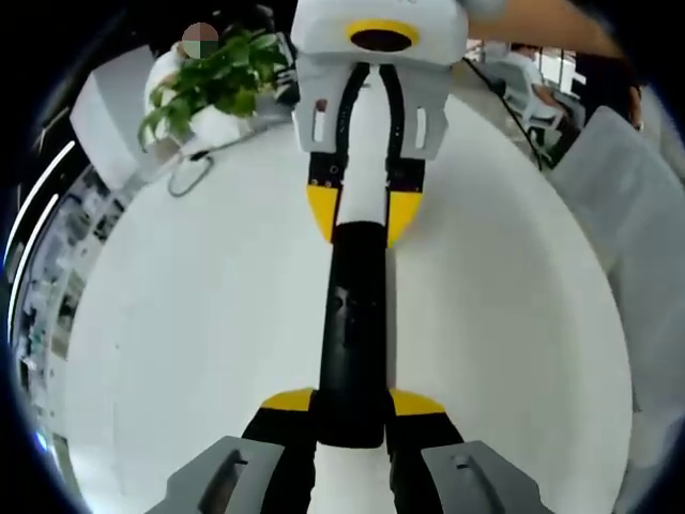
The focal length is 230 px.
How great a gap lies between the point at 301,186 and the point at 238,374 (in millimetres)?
212

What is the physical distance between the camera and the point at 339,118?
112mm

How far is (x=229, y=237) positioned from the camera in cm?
22.9

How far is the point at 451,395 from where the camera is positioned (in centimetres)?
11.7

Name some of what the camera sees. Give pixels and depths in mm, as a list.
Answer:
- white counter [171, 321]: 183 mm
- black remote [352, 321]: 124 mm

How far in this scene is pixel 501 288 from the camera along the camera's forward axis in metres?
0.146

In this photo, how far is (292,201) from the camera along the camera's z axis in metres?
0.238

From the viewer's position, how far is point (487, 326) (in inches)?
5.31

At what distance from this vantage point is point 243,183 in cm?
29.2

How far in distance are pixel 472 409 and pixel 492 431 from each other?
0.023 m

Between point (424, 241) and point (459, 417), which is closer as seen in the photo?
point (459, 417)

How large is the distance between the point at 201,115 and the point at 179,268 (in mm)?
400

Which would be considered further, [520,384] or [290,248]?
[290,248]

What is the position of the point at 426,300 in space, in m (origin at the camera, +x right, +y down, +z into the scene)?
(0.050, 0.018, 0.153)

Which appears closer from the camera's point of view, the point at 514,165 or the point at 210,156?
the point at 514,165

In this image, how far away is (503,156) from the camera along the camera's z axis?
0.232 meters

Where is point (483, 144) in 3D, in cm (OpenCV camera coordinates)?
(19.0, -19.3, 25.5)

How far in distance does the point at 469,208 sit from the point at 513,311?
106mm
